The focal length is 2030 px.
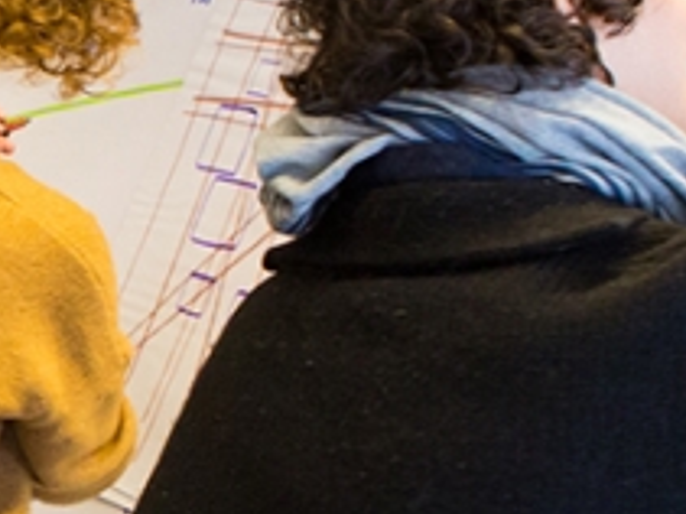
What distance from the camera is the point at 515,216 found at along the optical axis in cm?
92

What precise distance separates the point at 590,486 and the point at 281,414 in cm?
17

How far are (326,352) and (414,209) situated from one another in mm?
80

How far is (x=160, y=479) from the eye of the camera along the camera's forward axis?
3.42 ft

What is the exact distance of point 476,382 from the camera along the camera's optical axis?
0.89 m

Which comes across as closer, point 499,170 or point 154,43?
point 499,170

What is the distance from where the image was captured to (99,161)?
186 cm

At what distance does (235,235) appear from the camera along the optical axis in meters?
1.69

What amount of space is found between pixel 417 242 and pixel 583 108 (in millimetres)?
95

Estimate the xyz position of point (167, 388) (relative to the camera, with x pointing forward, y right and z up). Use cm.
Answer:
(171, -15, -11)

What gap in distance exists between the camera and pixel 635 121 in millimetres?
946

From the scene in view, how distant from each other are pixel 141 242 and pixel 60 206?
473 mm

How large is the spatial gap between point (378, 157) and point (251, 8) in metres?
0.83

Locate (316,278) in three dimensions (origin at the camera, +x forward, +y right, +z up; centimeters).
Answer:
(99, -1, -1)

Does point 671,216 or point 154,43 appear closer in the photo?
point 671,216

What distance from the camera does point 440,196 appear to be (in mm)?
932

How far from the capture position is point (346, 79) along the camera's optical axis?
3.16 feet

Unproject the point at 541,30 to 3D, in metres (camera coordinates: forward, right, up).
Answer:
(0.93, 0.09, 0.10)

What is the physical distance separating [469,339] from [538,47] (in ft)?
0.45

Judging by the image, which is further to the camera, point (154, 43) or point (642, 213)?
point (154, 43)

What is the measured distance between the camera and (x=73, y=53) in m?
1.44
